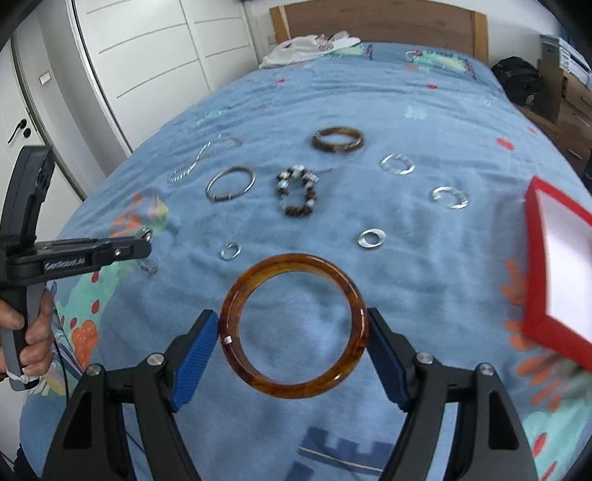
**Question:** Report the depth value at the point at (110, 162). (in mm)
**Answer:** 1015 mm

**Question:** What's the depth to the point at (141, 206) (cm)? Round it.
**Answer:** 33 cm

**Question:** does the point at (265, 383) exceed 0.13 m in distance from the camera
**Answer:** No

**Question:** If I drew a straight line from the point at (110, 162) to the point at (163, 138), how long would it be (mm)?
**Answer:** 857 mm

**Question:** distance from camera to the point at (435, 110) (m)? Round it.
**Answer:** 0.39 m

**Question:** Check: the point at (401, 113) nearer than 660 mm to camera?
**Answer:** Yes

